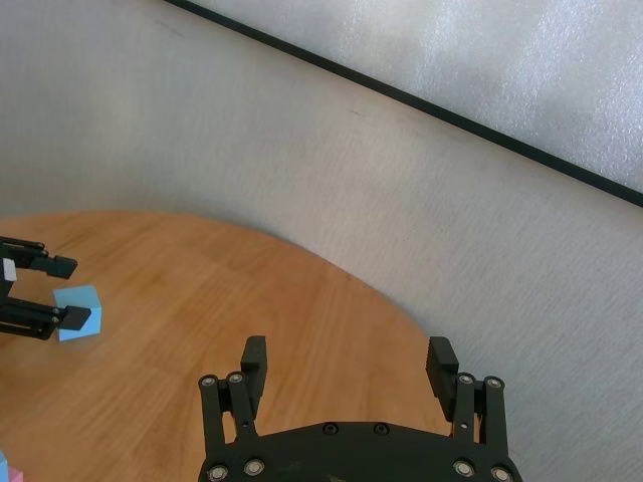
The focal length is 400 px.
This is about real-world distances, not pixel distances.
How far is the point at x=125, y=127 located from the point at x=338, y=21? Round it. Reply in plain English.
The estimated distance from the point at x=338, y=21 to the point at x=125, y=127 is 0.42 meters.
Estimate the distance between the camera and the point at x=338, y=21. Round it. Reply in plain English.
The point at x=338, y=21 is at a depth of 0.44 meters.
Quick sanity check: the point at x=404, y=251 more than 0.24 meters out from the camera? Return a boolean.
true
More than 1 meter between the camera and the point at x=368, y=235? Return a boolean.
false
